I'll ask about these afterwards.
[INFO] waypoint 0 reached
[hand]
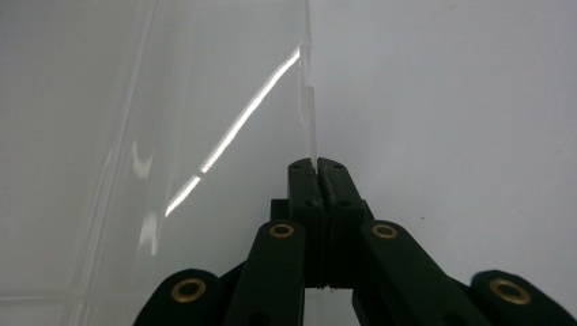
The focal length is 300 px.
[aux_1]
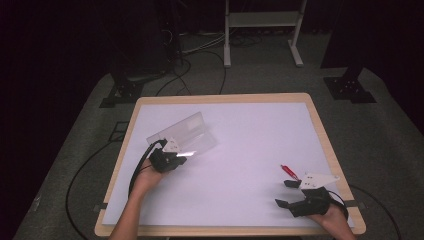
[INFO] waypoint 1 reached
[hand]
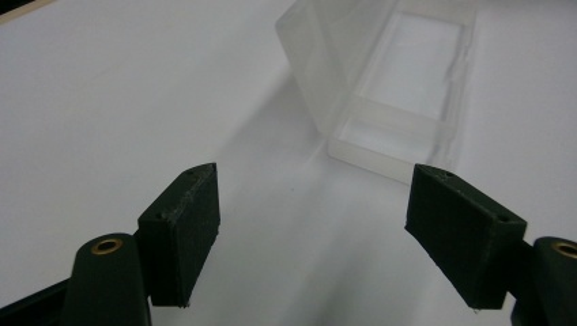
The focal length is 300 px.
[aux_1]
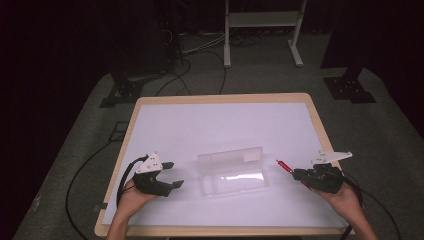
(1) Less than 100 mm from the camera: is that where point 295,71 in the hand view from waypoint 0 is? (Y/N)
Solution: N
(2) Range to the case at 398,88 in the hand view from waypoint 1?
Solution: I'd say 238 mm.
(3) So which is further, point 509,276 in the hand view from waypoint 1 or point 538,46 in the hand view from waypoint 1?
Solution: Point 538,46 in the hand view from waypoint 1 sits farther back.
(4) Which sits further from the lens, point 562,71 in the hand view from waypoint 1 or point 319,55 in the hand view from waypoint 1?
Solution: That would be point 562,71 in the hand view from waypoint 1.
